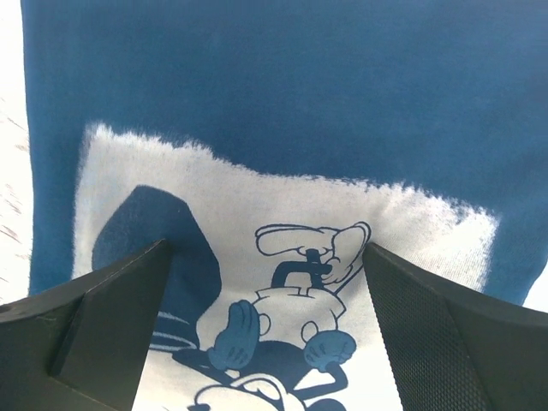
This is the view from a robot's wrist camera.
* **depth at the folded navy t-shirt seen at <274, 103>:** 0.124m.
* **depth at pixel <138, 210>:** 0.137m.
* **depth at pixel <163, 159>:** 0.130m.
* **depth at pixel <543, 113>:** 0.121m.
